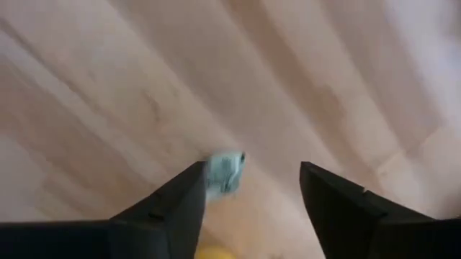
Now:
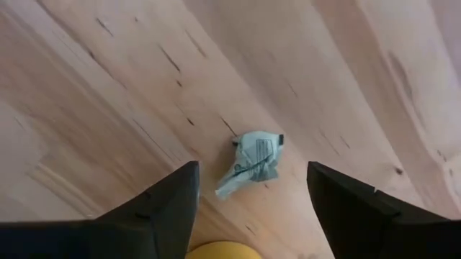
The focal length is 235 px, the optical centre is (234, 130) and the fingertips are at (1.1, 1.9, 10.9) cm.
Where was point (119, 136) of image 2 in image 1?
[108, 162]
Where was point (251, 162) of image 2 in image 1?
[219, 177]
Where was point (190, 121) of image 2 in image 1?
[167, 146]
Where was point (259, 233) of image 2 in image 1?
[232, 238]
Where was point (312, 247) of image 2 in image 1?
[278, 248]
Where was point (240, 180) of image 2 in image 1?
[211, 192]
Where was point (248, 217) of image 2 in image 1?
[221, 225]
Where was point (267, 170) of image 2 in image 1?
[231, 183]
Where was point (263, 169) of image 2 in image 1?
[228, 183]
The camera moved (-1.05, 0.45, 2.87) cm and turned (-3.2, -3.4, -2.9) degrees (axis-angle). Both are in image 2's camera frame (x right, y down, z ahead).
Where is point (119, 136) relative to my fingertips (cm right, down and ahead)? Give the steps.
Match in image 1: (108, 162)
Lens distortion: small
Corrected for the turn = (108, 162) rotated by (3.2, 3.4, 2.9) degrees = (125, 142)
Parallax in x = 125 - 119 = 6 px, too small to triangulate
Depth by eye ≈ 11.4 cm
Right of the camera = (x - centre x) * depth / focal length = (119 - 234) * 11.4 / 235 = -5.6 cm
Down from the camera = (y - centre y) * depth / focal length = (136 - 130) * 11.4 / 235 = 0.3 cm
Offset = (right, down, depth) - fingertips = (-5.6, 0.3, 11.4) - (1.1, 1.9, 10.9) = (-6.7, -1.6, 0.5) cm
Between the fingers? no
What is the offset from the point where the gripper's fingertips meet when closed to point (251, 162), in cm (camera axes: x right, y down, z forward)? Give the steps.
Match in image 1: (219, 177)
Lens distortion: small
Corrected for the turn = (219, 177) rotated by (3.2, 3.4, 2.9) degrees = (231, 163)
Parallax in x = 231 - 251 = -20 px
Pixels from centre = 231 - 234 = -3 px
Depth = (focal length * move right - pixels from centre * move ahead) / parallax = (235 * (-1.05) - (-3) * 2.87) / (-20) = (-246.75 - (-8.61)) / (-20) = -238.14 / (-20) = 11.9 cm
Right of the camera = (x - centre x) * depth / focal length = (251 - 234) * 11.9 / 235 = 0.9 cm
Down from the camera = (y - centre y) * depth / focal length = (162 - 130) * 11.9 / 235 = 1.6 cm
Offset = (right, down, depth) - fingertips = (0.9, 1.6, 11.9) - (1.1, 1.9, 10.9) = (-0.2, -0.3, 1.0) cm
Between the fingers? maybe
